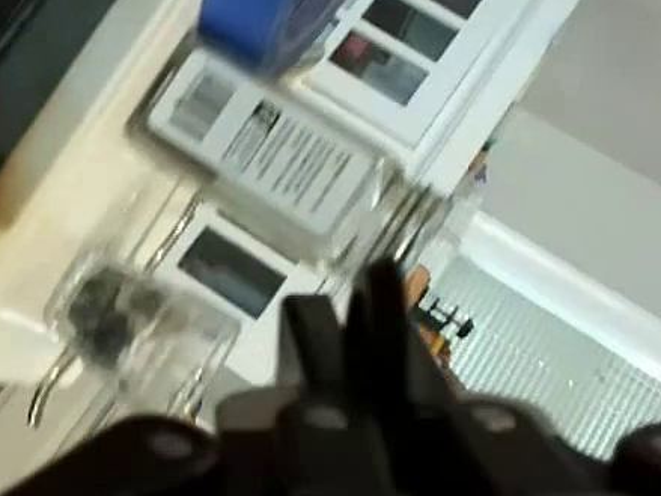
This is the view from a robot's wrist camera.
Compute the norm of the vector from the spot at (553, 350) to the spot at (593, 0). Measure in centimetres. 75.4 cm
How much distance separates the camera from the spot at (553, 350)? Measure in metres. 2.559 m
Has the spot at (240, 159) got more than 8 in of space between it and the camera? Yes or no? yes
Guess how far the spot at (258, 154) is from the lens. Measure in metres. 0.360 m
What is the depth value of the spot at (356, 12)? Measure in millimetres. 2280 mm
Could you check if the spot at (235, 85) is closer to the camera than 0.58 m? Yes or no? yes
